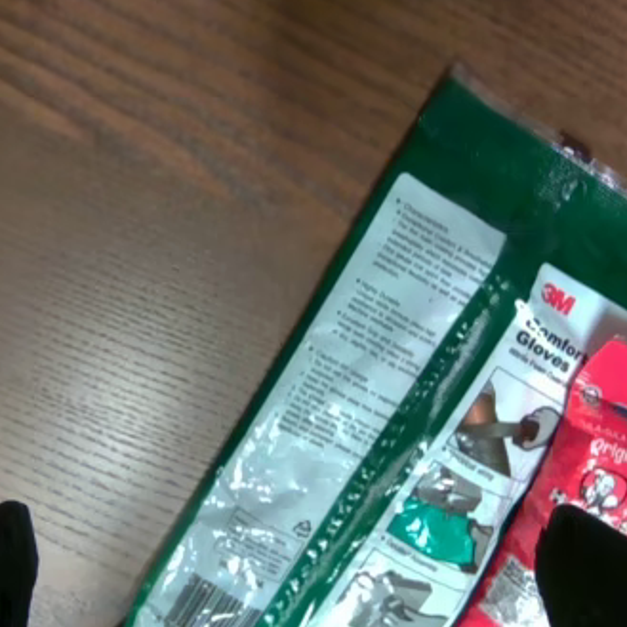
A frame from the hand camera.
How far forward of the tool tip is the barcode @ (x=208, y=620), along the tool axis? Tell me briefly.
12.0 centimetres or so.
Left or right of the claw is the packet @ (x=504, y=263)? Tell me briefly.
Going by the photo, right.
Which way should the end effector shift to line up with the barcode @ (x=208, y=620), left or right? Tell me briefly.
My answer: left.
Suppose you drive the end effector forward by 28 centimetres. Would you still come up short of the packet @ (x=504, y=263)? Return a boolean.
false
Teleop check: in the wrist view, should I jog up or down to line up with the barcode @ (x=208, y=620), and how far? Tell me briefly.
17.4 centimetres down.
